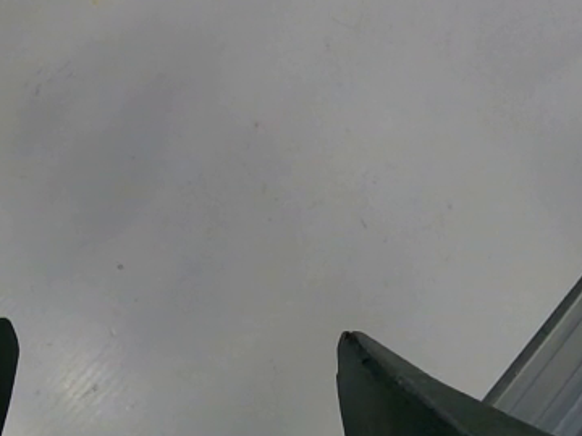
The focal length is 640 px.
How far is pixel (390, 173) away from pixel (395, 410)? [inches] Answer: I'd say 14 in.
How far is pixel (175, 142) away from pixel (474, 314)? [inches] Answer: I'd say 11 in.
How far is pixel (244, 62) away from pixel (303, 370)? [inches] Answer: I'd say 8 in.
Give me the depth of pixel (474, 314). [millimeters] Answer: About 502 mm from the camera.
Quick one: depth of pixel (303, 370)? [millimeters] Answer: About 432 mm.
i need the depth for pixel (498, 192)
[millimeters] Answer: The depth is 506 mm.
